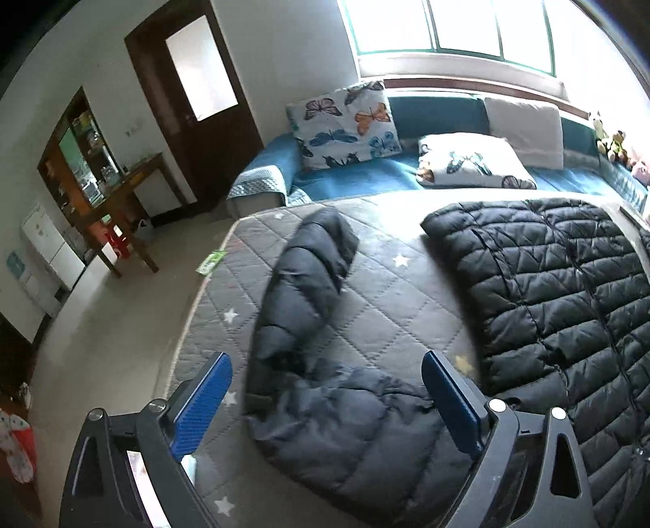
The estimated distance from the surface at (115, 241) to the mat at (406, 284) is 313 cm.
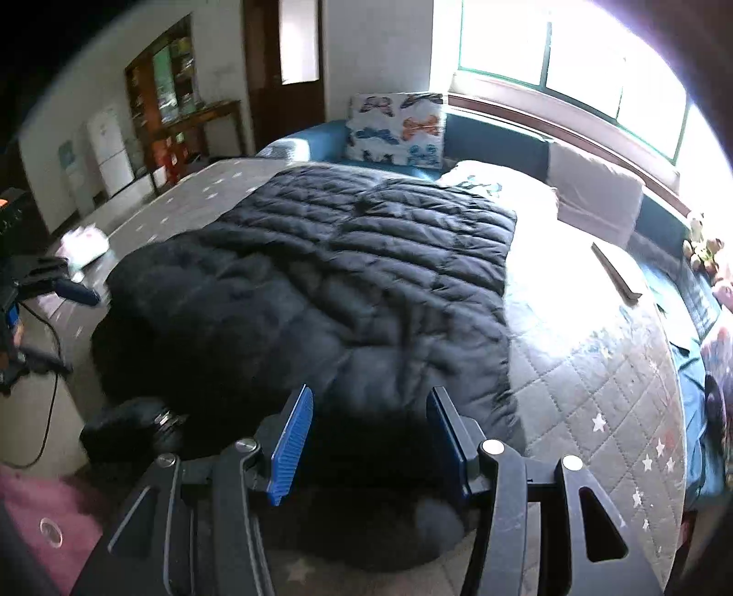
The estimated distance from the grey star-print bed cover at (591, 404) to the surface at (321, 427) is 25 cm.
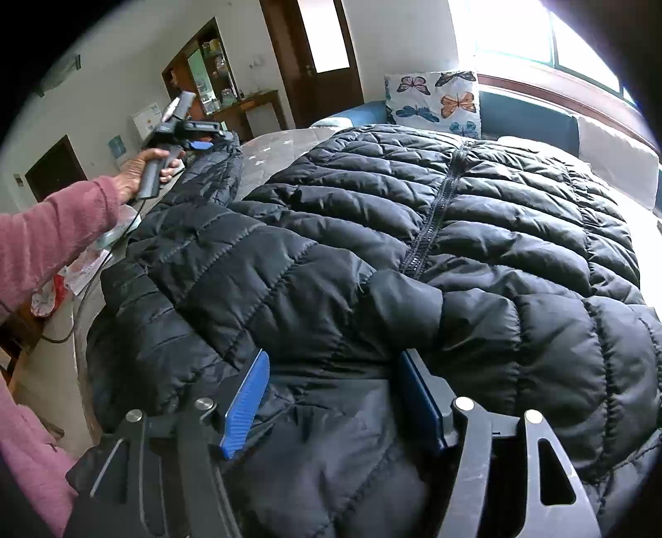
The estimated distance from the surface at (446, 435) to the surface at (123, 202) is 48 cm.
